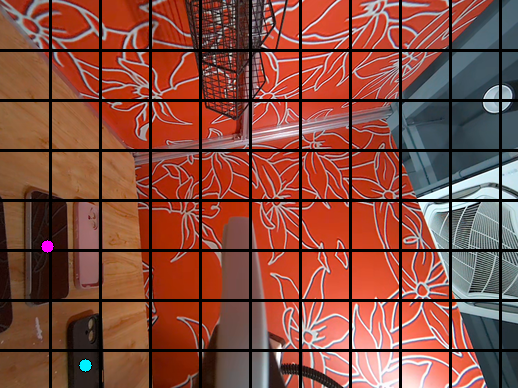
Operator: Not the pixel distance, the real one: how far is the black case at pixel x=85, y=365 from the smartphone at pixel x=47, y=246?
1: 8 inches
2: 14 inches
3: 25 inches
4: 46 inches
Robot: 1
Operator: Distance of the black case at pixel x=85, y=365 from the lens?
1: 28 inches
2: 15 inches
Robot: 2
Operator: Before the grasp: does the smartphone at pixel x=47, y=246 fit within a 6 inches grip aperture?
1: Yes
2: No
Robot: 1
